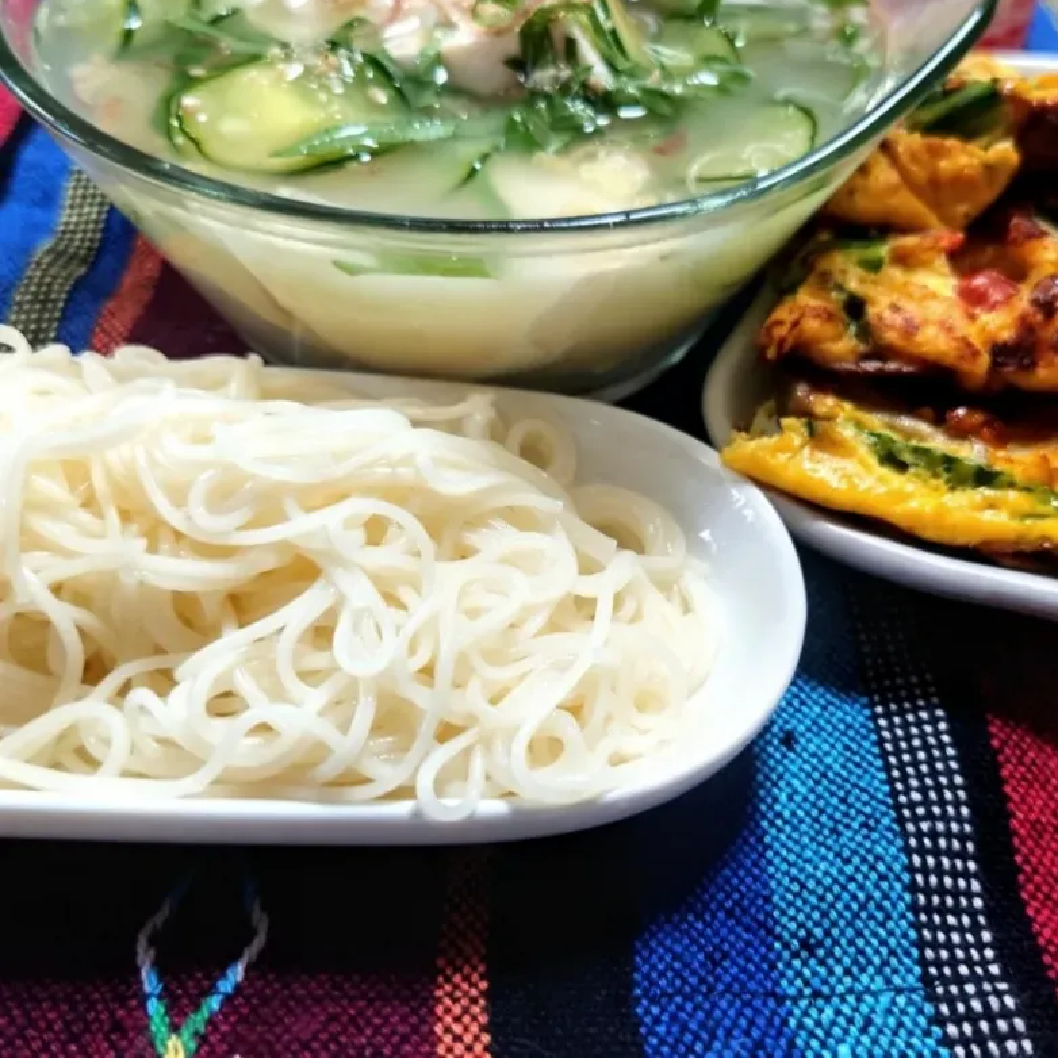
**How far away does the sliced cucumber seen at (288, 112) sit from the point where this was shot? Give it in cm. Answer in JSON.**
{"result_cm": 42.2}

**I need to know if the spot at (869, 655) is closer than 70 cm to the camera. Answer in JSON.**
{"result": true}

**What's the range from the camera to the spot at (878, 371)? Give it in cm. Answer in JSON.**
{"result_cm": 41.7}

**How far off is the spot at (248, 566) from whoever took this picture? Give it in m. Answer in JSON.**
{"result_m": 0.379}

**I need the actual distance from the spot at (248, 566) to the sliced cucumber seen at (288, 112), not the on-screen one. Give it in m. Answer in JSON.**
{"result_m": 0.107}

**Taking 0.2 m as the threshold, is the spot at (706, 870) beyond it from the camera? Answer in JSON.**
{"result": true}

